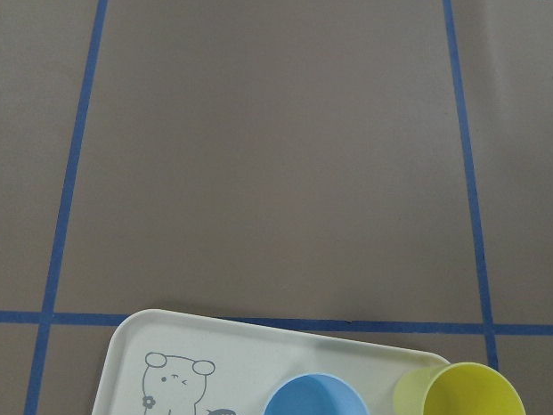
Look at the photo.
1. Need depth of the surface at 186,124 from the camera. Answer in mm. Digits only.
422
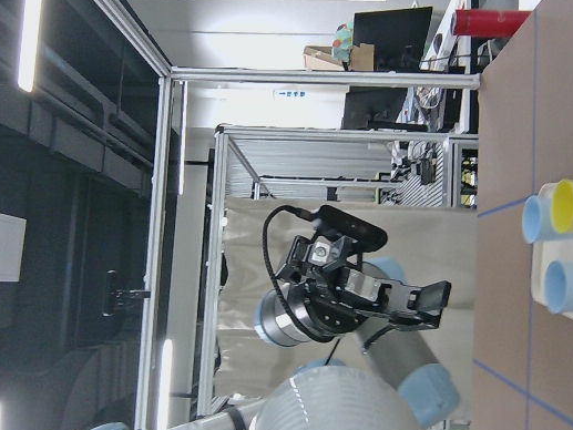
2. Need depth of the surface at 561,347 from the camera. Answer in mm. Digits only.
868
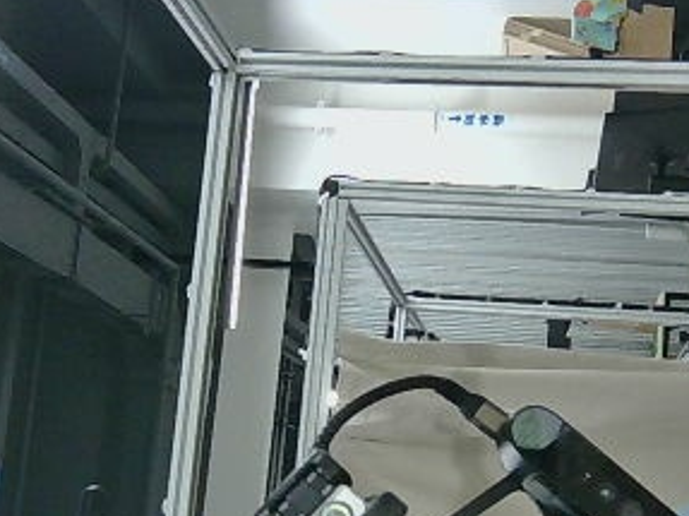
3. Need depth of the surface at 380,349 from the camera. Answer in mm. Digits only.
2029
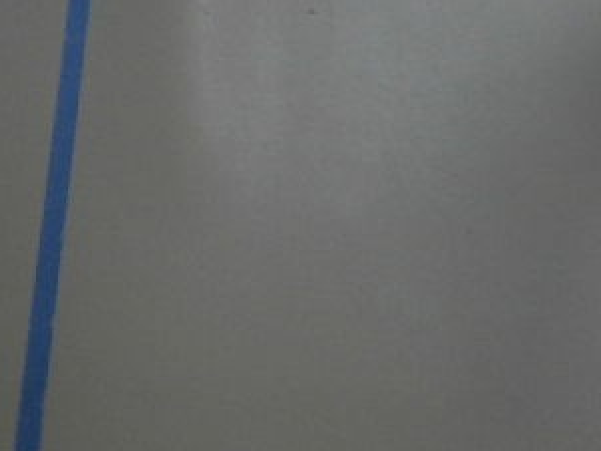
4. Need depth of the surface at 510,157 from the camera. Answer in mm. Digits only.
497
